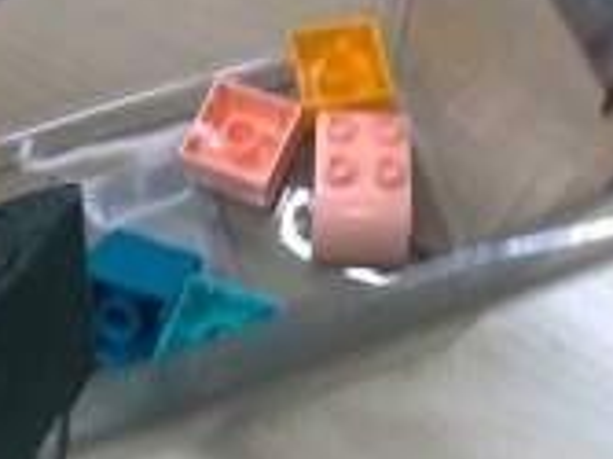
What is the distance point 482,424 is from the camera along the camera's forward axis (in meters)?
0.25

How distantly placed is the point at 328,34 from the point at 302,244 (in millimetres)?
76

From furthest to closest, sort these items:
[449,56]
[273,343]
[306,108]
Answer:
[306,108] > [449,56] > [273,343]

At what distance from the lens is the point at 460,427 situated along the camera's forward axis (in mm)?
253

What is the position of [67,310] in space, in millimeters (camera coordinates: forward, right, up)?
(89, -26, -9)

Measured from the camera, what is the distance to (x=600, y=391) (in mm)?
256

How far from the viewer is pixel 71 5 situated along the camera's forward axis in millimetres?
266

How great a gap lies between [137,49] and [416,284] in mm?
194

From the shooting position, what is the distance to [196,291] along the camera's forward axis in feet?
0.81

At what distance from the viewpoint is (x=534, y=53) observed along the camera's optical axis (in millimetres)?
197

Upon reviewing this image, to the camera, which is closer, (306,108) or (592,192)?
(592,192)

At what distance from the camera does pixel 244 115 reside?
0.898 feet

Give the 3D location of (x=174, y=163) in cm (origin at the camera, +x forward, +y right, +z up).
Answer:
(29.0, -4.8, 2.4)

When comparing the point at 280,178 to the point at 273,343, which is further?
the point at 280,178

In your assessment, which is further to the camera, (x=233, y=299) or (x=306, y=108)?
(x=306, y=108)

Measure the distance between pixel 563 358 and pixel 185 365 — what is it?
167 millimetres

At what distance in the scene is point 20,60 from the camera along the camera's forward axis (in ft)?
1.01

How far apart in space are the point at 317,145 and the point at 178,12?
7.0cm

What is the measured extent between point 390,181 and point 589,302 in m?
0.08

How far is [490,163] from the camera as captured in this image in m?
0.24

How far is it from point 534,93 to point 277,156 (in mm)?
91

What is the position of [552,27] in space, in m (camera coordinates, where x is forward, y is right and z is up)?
(0.185, 0.058, 0.048)

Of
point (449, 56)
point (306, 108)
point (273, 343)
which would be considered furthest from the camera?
point (306, 108)
